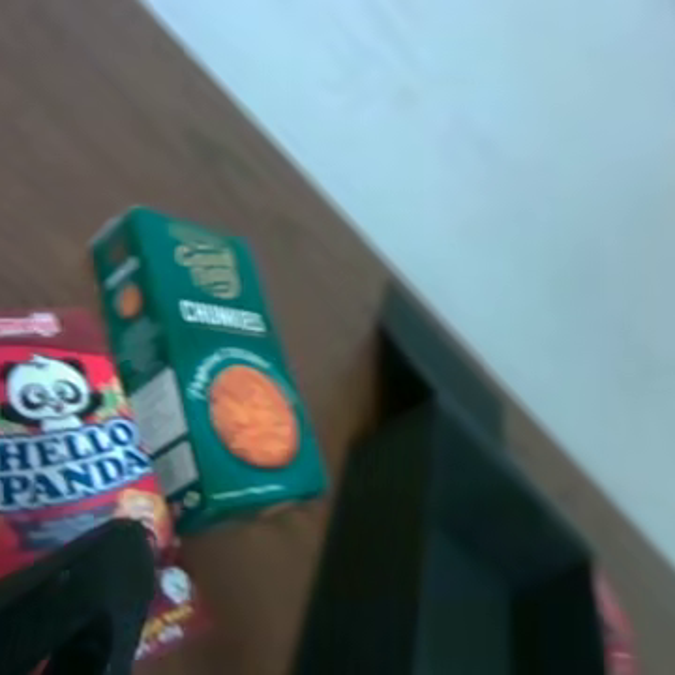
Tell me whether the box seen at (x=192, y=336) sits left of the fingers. yes
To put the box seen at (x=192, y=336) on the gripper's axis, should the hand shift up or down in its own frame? Move down.
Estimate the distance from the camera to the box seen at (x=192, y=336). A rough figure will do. 12 inches or so.
